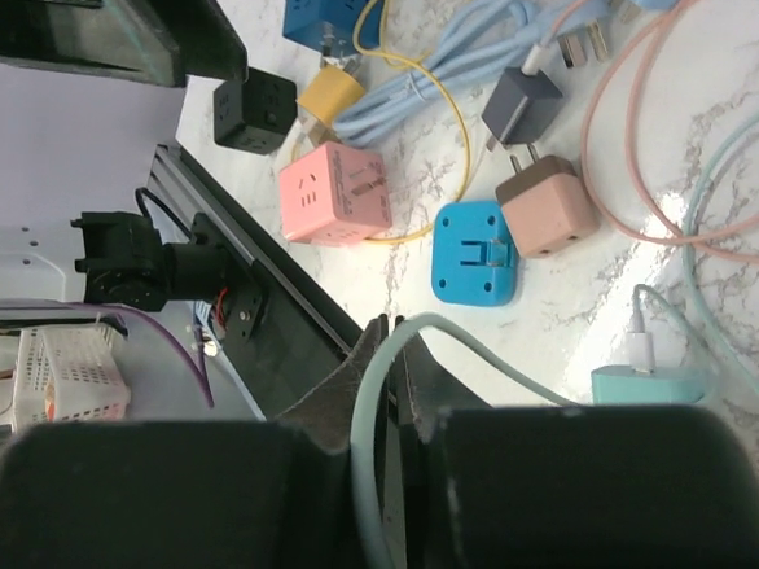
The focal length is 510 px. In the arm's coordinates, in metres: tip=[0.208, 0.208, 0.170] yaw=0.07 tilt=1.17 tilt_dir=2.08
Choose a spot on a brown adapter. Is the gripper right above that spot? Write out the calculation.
Brown adapter: at (544, 202)
Spot straight below the gripper: (616, 323)
Error right in the image ≈ -0.023 m
Error up in the image ≈ 0.063 m
Image right, in the arm's axes = (cos(yaw), sin(yaw)) = (cos(0.07), sin(0.07)) = (0.998, 0.070)
Image up, in the arm's axes = (-sin(yaw), cos(yaw)) = (-0.070, 0.998)
Move = error right × image right + error up × image up = -0.023 × (0.998, 0.070) + 0.063 × (-0.070, 0.998) = (-0.027, 0.061) m
Target = tip + move = (0.208, 0.208) + (-0.027, 0.061) = (0.181, 0.269) m
Length of the move = √((-0.027)² + 0.061²) = 0.067 m
Lined up (within 0.02 m)? 0.067 ≥ 0.02, so no
